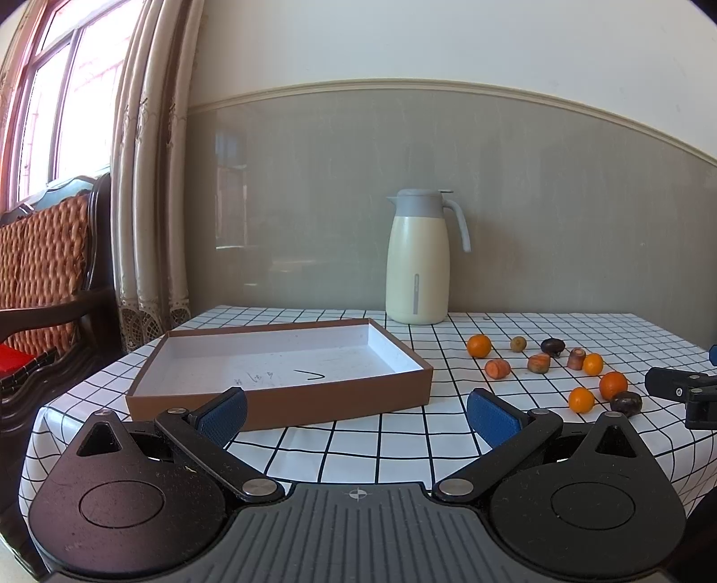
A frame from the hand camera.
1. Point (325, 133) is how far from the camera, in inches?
29.1 in
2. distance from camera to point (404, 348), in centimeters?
44.6 cm
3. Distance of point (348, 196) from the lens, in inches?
30.3 in
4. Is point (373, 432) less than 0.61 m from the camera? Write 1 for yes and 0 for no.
1
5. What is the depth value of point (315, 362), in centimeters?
48.9 cm
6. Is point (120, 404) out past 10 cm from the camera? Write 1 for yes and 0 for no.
1
